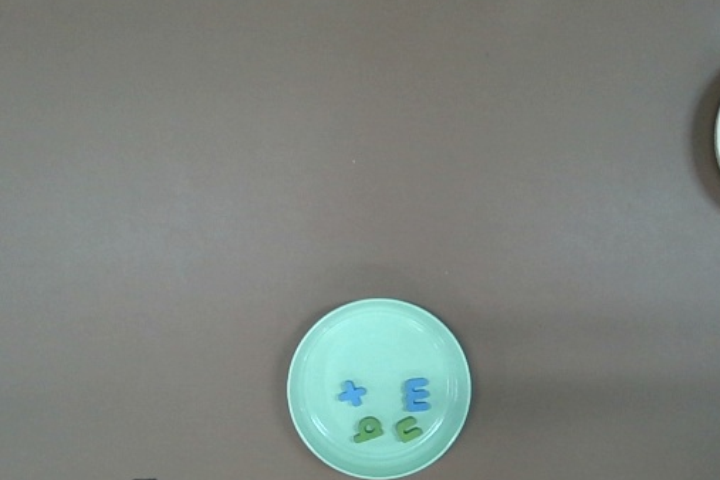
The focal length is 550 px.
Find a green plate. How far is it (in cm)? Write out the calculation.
Location: (378, 388)
Opposite edges: (314, 453), (444, 324)
Size in pixels = √((444 − 314)² + (453 − 324)²) = 183 px
True size ≈ 20.1 cm
Distance = focal length × true size / size in pixels = 550 × 20.1 / 183 = 60.4 cm
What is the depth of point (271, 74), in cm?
60.1
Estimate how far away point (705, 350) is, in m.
0.63
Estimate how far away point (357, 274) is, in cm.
61.7
